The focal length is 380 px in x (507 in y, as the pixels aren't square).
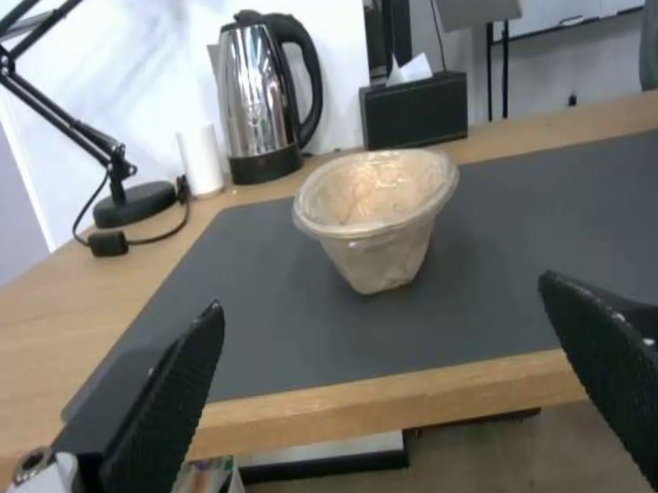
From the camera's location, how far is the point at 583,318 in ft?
0.31

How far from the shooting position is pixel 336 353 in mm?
264

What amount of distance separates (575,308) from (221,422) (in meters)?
0.19

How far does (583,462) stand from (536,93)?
2.12 metres

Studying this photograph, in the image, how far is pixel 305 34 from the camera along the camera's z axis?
0.73 meters

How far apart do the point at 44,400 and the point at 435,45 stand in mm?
2875

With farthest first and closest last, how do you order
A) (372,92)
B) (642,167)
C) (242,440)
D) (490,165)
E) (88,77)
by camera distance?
(88,77) → (372,92) → (490,165) → (642,167) → (242,440)

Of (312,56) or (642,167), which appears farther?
(312,56)

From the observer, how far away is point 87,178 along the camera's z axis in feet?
3.04

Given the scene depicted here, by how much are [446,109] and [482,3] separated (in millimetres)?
1263

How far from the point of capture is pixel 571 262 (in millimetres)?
310

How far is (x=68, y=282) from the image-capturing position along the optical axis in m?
0.48

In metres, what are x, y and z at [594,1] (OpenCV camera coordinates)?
(1.628, -1.132, 2.283)

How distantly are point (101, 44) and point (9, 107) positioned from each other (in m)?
0.26

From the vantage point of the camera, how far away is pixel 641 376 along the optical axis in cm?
7.7

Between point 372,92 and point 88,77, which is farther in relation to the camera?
point 88,77

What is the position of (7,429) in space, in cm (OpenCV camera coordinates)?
(-21.5, 9.2, 26.0)

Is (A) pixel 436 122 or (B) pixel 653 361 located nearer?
(B) pixel 653 361

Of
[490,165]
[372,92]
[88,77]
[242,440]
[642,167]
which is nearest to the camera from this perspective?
[242,440]

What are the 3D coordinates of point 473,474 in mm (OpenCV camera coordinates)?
(451, 535, 1148)

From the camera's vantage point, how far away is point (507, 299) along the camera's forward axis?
0.28 meters

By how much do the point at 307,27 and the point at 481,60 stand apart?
2130mm

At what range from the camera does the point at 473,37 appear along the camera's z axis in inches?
98.81
